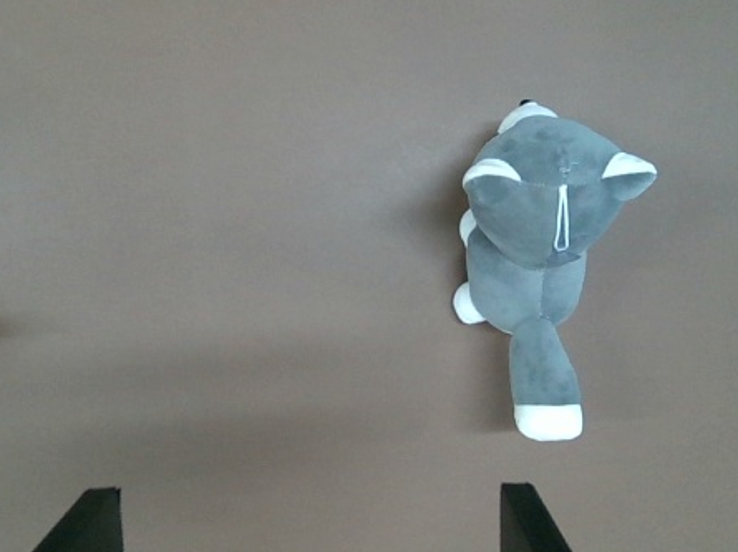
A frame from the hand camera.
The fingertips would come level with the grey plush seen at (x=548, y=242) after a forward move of 31.6 cm.
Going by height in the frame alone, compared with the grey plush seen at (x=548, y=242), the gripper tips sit lower.
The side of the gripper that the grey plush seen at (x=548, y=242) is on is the right.
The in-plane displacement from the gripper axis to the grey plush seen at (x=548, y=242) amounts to 15.7 cm to the right and 3.7 cm up.
